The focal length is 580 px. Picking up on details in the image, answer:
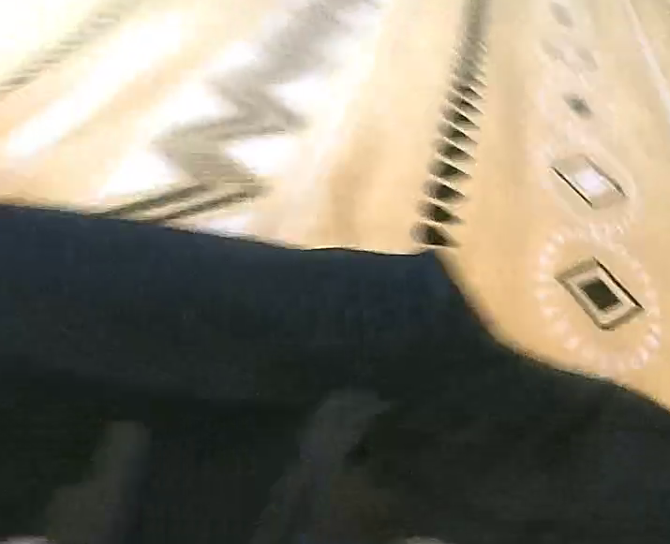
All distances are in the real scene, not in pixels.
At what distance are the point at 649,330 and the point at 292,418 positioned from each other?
0.607ft

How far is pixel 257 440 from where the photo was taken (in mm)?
207

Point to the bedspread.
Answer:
[319, 84]

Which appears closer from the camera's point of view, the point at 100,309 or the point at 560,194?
the point at 100,309

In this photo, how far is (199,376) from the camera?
0.225 m

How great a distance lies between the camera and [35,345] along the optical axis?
225 mm

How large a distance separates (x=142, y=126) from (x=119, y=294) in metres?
0.133

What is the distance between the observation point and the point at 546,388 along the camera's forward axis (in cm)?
22.7

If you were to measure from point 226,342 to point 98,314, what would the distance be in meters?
0.060

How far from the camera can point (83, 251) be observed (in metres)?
0.260

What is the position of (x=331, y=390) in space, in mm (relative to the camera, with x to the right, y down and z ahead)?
(-1, 47, 226)

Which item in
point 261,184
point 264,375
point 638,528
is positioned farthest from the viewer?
point 261,184

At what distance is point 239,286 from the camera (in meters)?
0.256

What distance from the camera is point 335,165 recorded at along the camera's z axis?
313 mm

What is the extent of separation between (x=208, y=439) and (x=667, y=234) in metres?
0.291

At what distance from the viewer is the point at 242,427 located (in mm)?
211

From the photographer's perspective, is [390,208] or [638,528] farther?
[390,208]

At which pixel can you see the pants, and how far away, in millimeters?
(130, 317), 241 millimeters

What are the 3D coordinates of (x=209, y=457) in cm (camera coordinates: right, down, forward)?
(-4.5, 6.8, 20.0)
